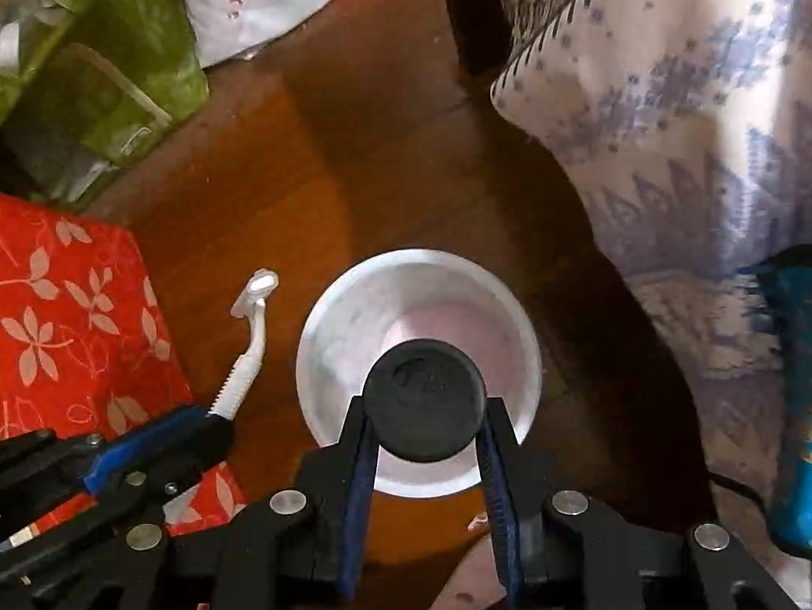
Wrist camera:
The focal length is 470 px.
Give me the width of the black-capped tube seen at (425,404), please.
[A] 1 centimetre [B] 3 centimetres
B

